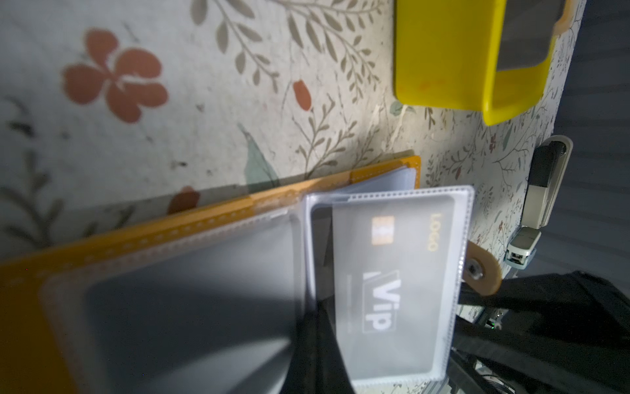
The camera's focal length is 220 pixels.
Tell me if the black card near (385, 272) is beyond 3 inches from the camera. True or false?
true

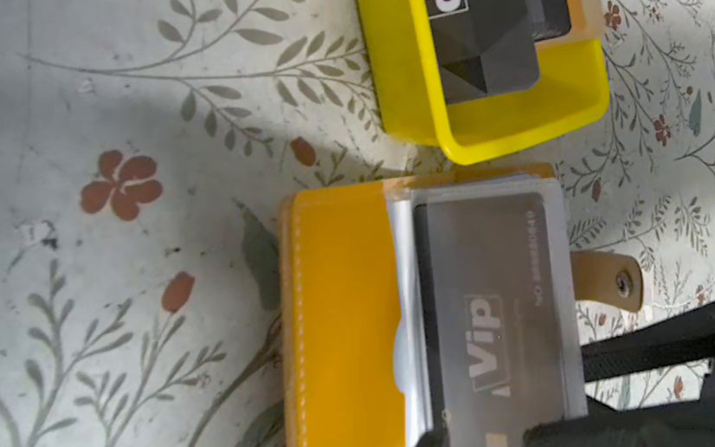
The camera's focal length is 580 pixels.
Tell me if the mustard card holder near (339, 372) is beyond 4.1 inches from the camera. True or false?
true

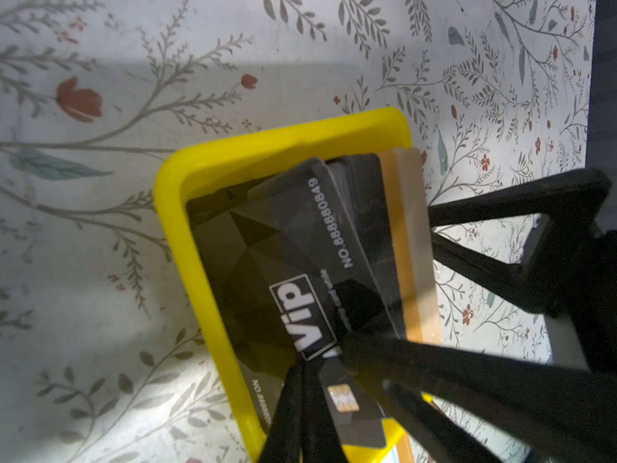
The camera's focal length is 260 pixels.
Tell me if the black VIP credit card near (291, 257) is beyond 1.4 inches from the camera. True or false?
true

